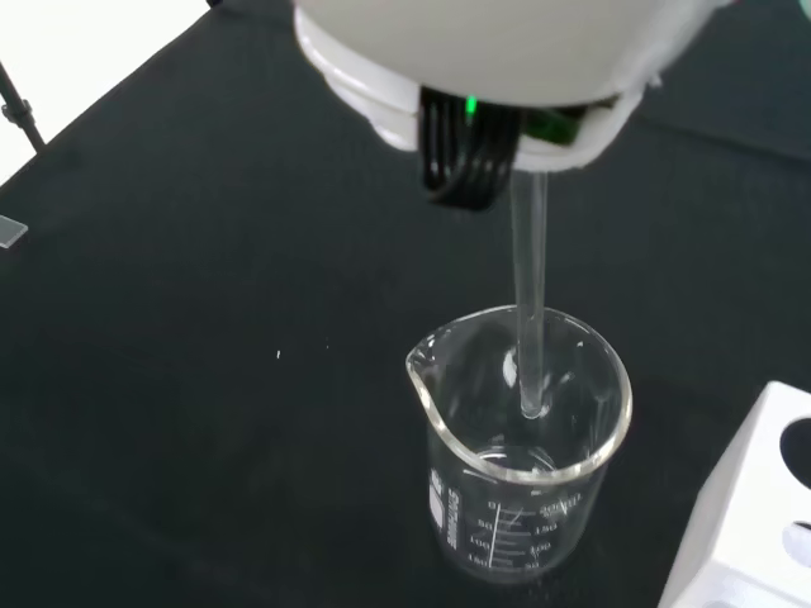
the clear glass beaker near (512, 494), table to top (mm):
96
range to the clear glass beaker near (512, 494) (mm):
243
